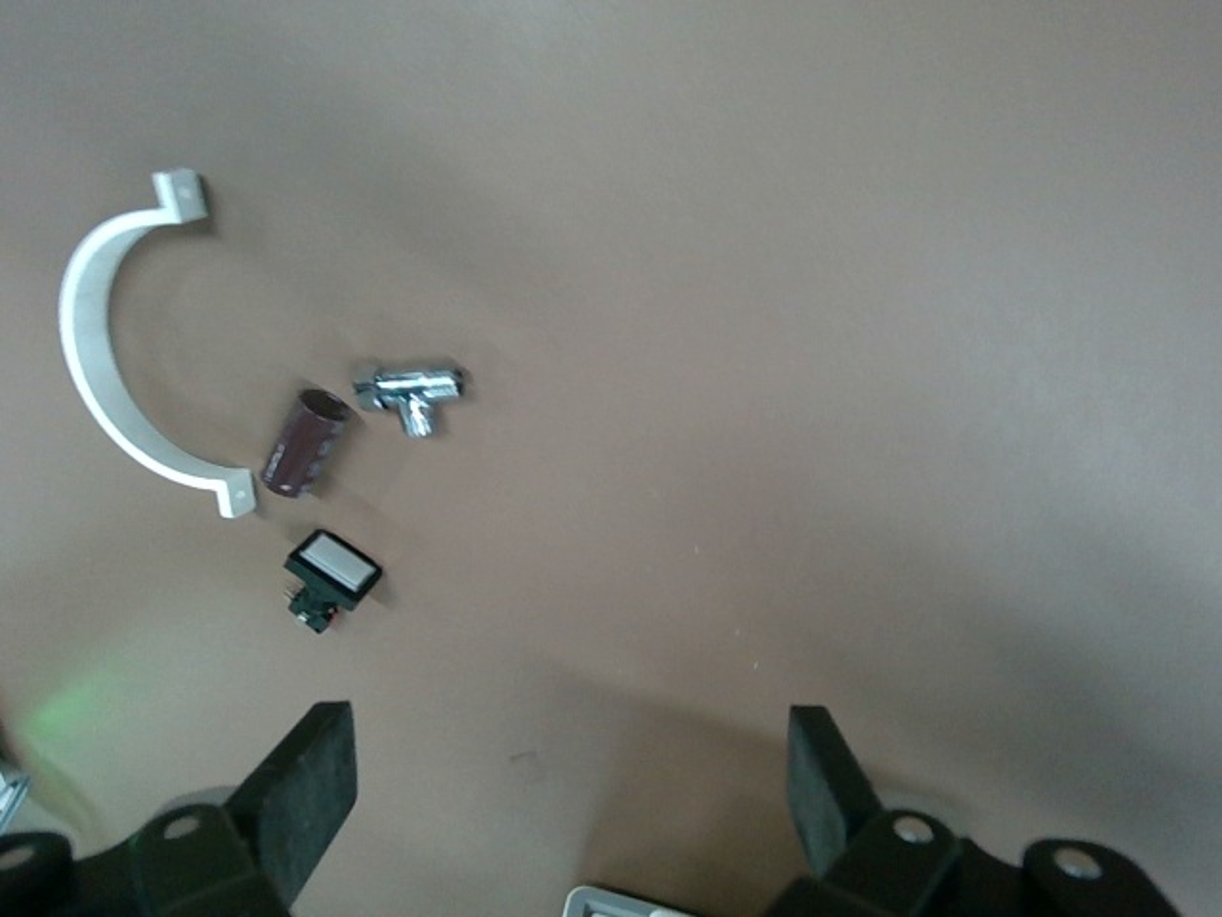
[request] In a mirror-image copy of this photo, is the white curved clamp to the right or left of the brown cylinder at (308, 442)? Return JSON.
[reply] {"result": "right"}
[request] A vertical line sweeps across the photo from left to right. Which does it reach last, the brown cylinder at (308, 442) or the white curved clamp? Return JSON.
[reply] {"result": "the brown cylinder"}
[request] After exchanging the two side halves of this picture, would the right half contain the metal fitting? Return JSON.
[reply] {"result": "yes"}
